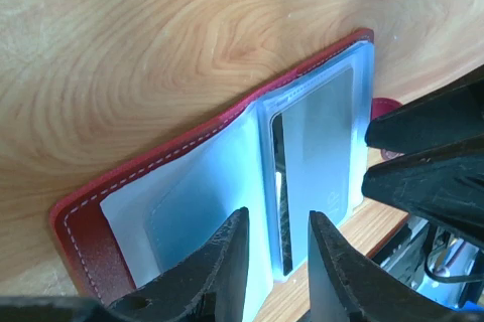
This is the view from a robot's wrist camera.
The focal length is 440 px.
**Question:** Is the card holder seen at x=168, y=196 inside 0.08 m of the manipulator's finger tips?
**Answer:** Yes.

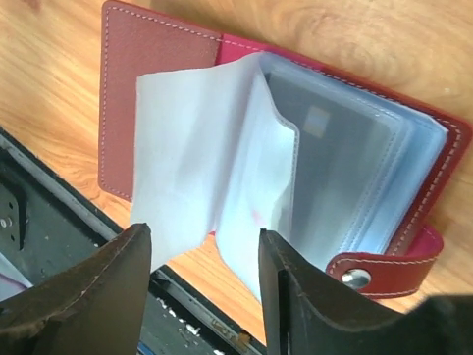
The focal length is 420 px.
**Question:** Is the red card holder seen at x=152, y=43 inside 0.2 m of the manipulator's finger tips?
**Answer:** Yes.

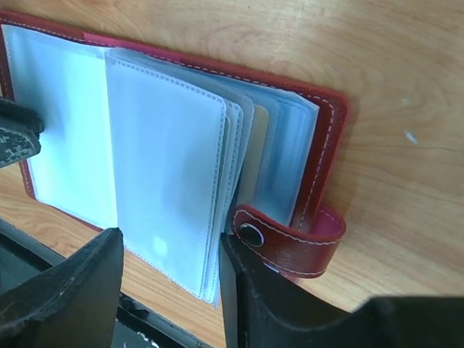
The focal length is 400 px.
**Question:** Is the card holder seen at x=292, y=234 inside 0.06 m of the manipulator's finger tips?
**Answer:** Yes.

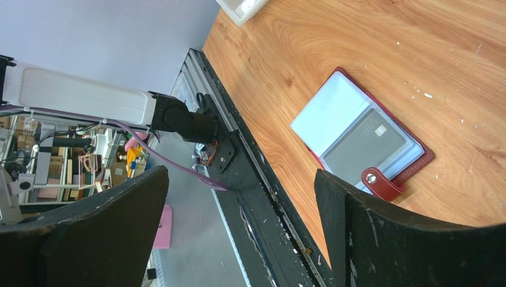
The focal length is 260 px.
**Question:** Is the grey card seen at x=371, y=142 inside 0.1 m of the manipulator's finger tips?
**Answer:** No.

